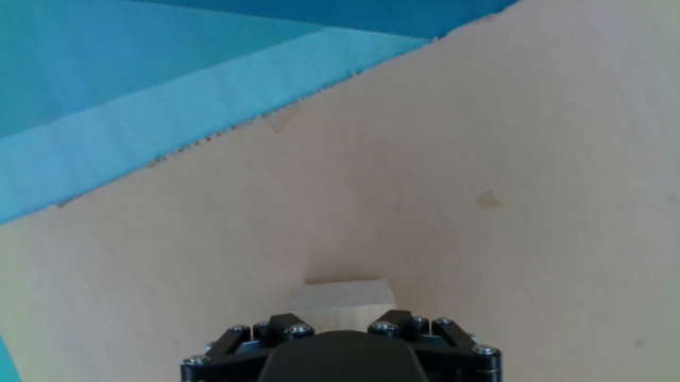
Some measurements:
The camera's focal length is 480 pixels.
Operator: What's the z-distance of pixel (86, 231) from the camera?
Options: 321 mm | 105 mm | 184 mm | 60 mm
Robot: 321 mm
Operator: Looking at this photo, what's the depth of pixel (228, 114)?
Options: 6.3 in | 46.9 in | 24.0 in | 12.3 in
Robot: 12.3 in
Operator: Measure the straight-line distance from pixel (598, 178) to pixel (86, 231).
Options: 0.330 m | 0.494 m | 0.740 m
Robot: 0.330 m
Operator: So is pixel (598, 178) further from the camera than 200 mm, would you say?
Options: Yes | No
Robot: Yes
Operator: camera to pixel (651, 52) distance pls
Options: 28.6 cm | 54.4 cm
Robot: 28.6 cm
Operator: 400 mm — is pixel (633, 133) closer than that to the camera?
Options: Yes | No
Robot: Yes
